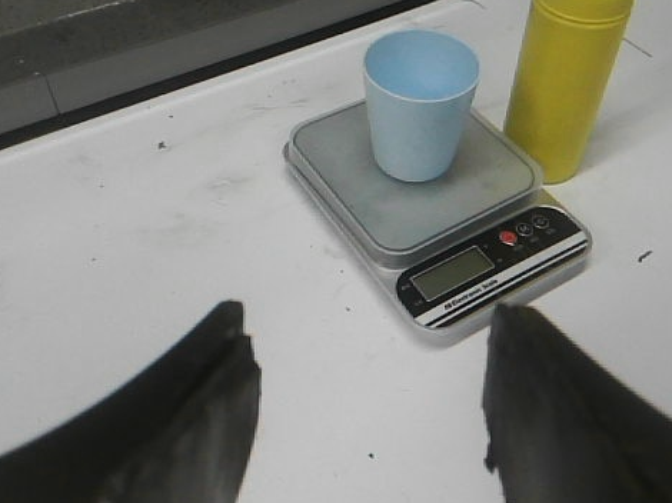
<question>what depth is point <604, 249> at
Give it in centimeters. Answer in a sentence.</question>
<answer>Its depth is about 48.7cm.</answer>
<question>what depth is point <126, 442> at
Give it in centimeters. Answer in a sentence.</question>
<answer>Its depth is about 7.8cm.</answer>
<question>what depth is point <456, 400> at
Give it in centimeters. Answer in a sentence.</question>
<answer>Its depth is about 41.6cm.</answer>
<question>what depth is point <309, 380> at
Give it in centimeters. Answer in a sentence.</question>
<answer>Its depth is about 42.8cm.</answer>
